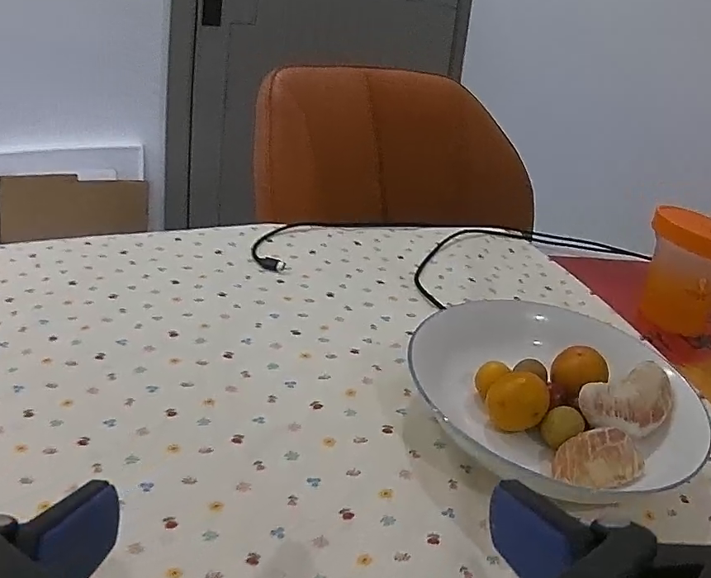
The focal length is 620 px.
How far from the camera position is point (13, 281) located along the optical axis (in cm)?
47.3

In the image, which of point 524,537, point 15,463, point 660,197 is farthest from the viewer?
point 660,197

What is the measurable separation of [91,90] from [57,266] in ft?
4.21

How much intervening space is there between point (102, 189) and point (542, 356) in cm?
148.7

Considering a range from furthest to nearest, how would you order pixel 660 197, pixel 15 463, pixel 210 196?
pixel 210 196 → pixel 660 197 → pixel 15 463

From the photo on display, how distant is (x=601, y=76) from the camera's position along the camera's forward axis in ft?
4.17

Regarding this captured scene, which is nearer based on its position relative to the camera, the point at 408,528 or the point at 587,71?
the point at 408,528

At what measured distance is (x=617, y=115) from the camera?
4.081 ft

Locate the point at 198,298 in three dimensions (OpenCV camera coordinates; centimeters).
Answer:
(-12.5, 0.7, 48.0)

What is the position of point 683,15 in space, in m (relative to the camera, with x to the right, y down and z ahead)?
(0.651, -0.549, 1.002)

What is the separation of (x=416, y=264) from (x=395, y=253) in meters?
0.03

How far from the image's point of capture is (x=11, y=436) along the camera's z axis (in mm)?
308

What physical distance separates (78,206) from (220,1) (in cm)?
70.8

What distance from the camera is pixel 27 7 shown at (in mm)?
1390

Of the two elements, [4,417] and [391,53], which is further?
[391,53]

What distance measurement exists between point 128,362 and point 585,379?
12.06 inches

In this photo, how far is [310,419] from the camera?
0.36 m

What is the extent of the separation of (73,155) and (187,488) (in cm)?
156.4

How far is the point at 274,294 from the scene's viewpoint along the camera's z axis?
19.82 inches

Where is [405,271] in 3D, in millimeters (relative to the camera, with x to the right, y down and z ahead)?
(48, -17, 584)

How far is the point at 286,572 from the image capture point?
25.9cm

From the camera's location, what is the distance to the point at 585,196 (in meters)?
1.37

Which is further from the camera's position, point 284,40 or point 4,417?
point 284,40
